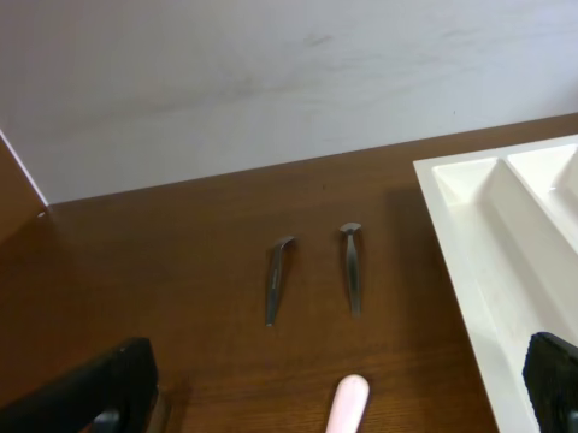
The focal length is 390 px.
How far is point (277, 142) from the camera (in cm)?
61.2
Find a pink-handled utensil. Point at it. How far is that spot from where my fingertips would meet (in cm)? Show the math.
Where the fingertips would meet: at (339, 355), depth ≈ 9.5 cm
Pink-handled utensil: at (351, 396), depth ≈ 25.7 cm
Ahead = object depth - fingertip depth = 25.7 - 9.5 = 16.2 cm
Right of the fingertips ≈ 0.6 cm
Down from the fingertips ≈ 8.4 cm
Total distance = √(ahead² + right² + down²) = √(16.2² + 0.6² + 8.4²) = 18.3 cm
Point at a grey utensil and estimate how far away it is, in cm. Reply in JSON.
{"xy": [276, 268], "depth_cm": 39.5}
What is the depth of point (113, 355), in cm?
8.0
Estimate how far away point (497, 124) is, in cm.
59.7
